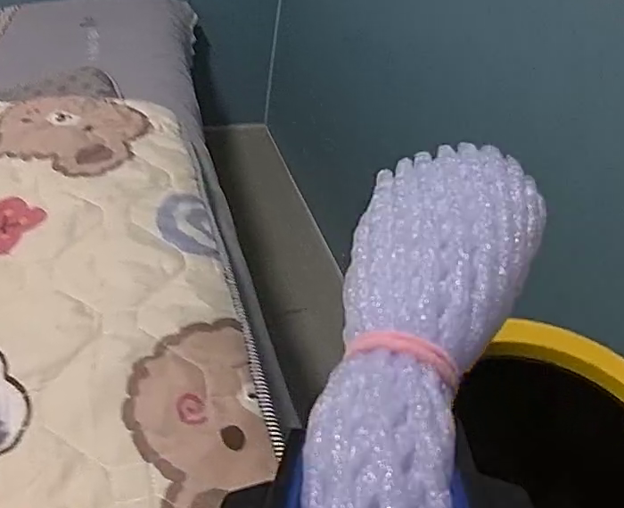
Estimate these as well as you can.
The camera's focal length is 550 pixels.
Please verify whether the lens is less than 100 centimeters from pixel column 50, row 89.
yes
What's the depth to pixel column 431, row 259? Answer in cm.
12.5 centimeters
Estimate how far from the lens pixel column 210, row 266 is. Answer in cm.
44.7 centimeters
Depth-wise, how much farther is pixel column 64, row 105 than pixel column 603, row 91? Answer in cm.
14.2 centimeters
What distance is pixel column 360, row 138 from the camera at? Answer in cm.
108.3 centimeters
What's the depth to pixel column 237, row 149? Answer in cm.
167.7 centimeters
what's the real distance pixel column 360, row 138 to pixel column 603, row 91
Answer in cm.
63.7 centimeters
